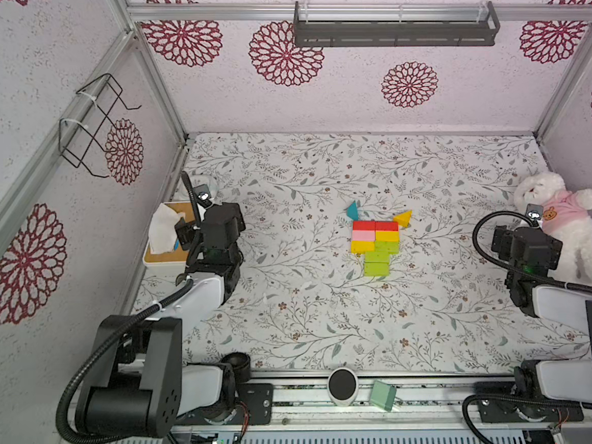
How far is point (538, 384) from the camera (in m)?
0.653
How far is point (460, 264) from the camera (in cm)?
95.3
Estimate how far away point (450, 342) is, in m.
0.837
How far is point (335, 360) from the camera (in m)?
0.813
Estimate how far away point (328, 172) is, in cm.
114.1
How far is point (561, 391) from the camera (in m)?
0.591
